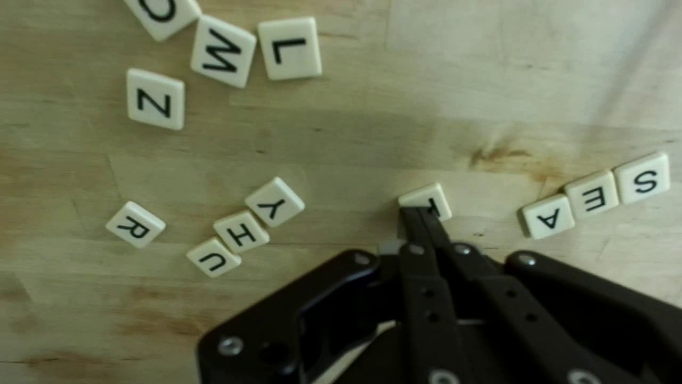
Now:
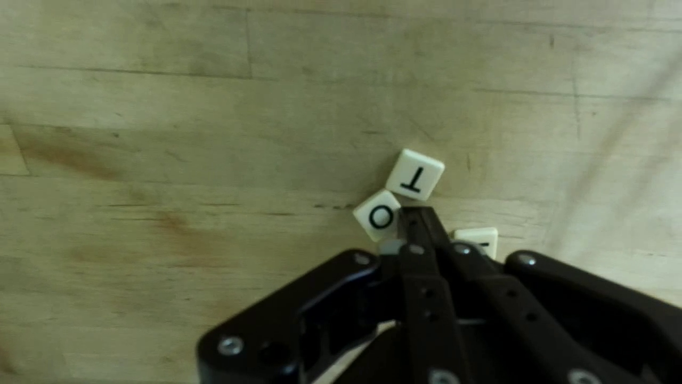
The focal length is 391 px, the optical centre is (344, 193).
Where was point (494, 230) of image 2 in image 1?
[312, 20]
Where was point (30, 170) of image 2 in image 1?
out of view
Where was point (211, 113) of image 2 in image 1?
out of view
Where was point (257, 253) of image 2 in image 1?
[3, 65]
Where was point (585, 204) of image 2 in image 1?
out of view
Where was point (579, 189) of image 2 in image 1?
out of view
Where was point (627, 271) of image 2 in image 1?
[502, 95]
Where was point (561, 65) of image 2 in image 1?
out of view
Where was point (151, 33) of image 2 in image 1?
out of view
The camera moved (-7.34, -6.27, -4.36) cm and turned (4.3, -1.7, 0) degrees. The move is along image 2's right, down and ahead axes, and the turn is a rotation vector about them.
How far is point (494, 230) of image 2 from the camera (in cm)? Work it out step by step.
Match in image 1: (312, 20)
Lens distortion: small
Without the rotation = (312, 20) rotated by (-4.3, 1.7, 0) degrees = (324, 54)
Parallax in y = 54 - 230 = -176 px
Pixels from centre = 54 - 193 = -139 px
Depth = (focal length · move down - pixels from centre · move ahead) / parallax = (391 · (-6.27) - (-139) · (-4.36)) / (-176) = (-2451.57 - 606.04) / (-176) = -3057.61 / (-176) = 17.4 cm
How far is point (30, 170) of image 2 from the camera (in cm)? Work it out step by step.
Match in image 1: out of view, so can't triangulate
Depth ≈ 16.6 cm
